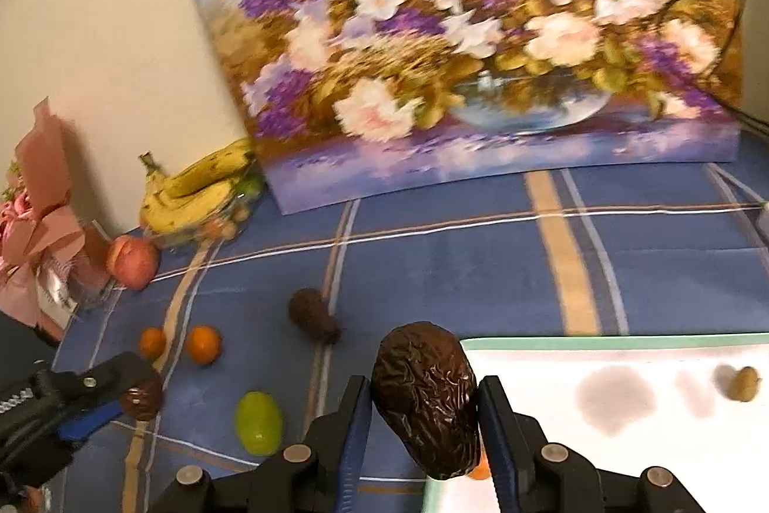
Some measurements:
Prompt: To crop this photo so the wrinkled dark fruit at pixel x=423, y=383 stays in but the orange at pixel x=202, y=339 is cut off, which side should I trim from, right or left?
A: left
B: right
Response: A

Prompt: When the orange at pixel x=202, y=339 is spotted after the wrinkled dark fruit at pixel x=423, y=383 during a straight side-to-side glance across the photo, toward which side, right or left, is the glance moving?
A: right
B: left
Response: B

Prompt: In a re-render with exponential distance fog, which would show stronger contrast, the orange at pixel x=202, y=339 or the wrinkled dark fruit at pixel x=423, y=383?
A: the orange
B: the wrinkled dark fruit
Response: B

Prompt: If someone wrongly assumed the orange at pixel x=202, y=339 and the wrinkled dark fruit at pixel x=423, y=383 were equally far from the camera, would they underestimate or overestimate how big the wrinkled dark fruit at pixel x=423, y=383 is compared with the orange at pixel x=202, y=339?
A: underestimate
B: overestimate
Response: B

